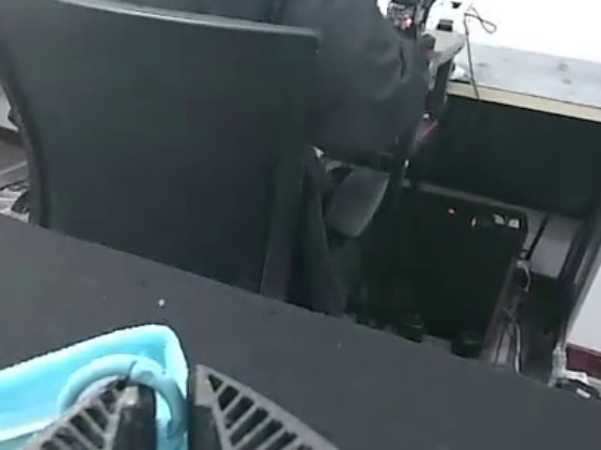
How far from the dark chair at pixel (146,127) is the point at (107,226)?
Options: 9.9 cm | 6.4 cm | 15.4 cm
15.4 cm
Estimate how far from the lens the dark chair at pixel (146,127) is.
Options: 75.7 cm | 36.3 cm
75.7 cm
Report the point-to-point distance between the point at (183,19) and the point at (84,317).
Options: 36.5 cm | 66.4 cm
36.5 cm
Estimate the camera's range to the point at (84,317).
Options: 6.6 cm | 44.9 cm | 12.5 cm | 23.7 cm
44.9 cm
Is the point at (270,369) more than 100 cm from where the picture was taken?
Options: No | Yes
No
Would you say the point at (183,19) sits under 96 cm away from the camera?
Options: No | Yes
Yes
